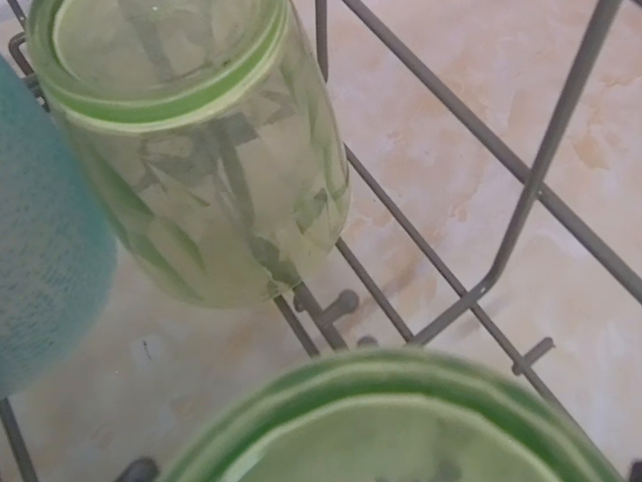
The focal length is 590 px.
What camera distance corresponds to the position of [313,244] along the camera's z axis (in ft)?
0.634

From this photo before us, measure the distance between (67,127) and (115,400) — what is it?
0.406ft

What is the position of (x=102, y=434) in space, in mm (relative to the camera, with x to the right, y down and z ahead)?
(-77, 63, 234)

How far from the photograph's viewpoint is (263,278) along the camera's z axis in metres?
0.191

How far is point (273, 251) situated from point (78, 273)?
2.13 inches

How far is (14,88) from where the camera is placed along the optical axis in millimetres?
134

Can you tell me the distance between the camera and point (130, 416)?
0.236 meters

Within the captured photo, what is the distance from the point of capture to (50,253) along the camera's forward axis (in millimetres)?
159

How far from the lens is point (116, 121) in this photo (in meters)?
0.138

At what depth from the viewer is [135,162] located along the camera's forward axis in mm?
146

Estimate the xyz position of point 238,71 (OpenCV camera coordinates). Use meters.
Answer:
(-0.018, -0.037, 0.135)

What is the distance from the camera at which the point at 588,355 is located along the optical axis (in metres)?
0.236

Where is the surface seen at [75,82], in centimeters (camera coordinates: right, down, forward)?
(-5.5, -3.4, 13.8)

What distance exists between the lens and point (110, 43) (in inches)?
5.62
